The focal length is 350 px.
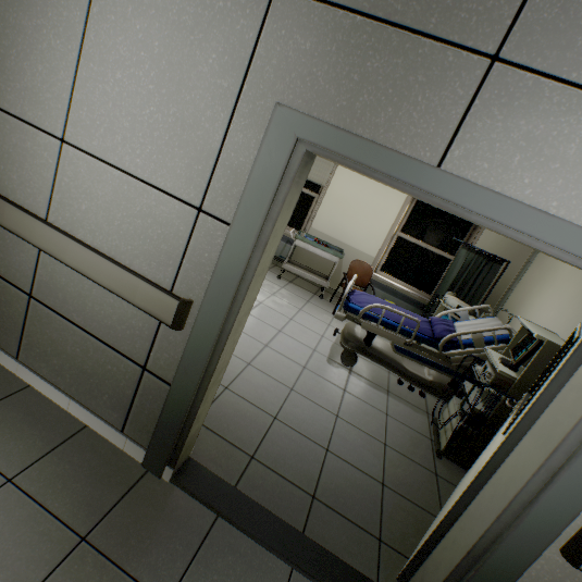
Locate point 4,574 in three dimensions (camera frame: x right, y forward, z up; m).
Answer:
(-1.21, 1.51, -1.19)

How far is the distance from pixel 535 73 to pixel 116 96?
1.83 metres

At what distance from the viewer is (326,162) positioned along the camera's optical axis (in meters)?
6.22

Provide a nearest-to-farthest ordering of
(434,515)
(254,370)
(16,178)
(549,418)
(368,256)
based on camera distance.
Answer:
(549,418)
(16,178)
(434,515)
(254,370)
(368,256)

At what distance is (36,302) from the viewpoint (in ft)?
7.17

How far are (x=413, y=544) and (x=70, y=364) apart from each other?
8.55 feet

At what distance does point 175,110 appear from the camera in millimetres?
1625

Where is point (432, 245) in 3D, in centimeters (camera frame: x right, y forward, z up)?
(253, 625, 84)

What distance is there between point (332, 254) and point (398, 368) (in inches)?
93.8

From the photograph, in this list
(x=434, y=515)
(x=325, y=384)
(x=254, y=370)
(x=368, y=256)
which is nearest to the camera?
(x=434, y=515)

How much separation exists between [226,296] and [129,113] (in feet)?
3.43

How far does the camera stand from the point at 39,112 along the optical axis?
6.08ft

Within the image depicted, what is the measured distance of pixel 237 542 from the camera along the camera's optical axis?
203cm

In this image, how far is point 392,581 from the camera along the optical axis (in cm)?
222

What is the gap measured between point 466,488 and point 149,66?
2.71m

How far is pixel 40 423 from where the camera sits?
2142 mm

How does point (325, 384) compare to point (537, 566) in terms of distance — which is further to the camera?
point (325, 384)

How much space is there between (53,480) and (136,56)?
224cm

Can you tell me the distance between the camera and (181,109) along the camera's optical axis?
1.62m

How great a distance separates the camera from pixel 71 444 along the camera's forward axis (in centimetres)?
211

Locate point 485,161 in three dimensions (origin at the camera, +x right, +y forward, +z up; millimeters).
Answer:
(742, 1317, 497)

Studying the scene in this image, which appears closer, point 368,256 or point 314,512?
point 314,512

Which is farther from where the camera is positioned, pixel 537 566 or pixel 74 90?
pixel 74 90
